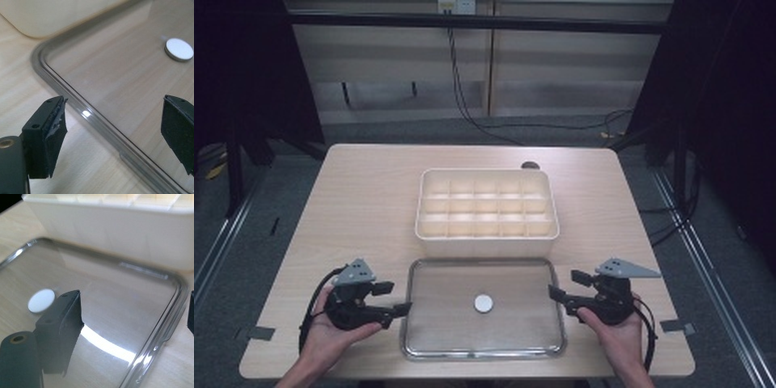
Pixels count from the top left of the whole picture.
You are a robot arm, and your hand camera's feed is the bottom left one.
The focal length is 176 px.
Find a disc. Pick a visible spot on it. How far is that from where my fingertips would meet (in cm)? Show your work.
Where the fingertips would meet: pixel (133, 304), depth ≈ 11.2 cm
Disc: pixel (41, 300), depth ≈ 22.0 cm
Forward = object depth - fingertip depth = 22.0 - 11.2 = 10.8 cm
Right of the fingertips ≈ -10.6 cm
Down from the fingertips ≈ 0.4 cm
Total distance = √(forward² + right² + down²) = √(10.8² + (-10.6)² + 0.4²) = 15.1 cm
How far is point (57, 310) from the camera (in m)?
0.08
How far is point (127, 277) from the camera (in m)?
0.21
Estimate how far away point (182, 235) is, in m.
0.16
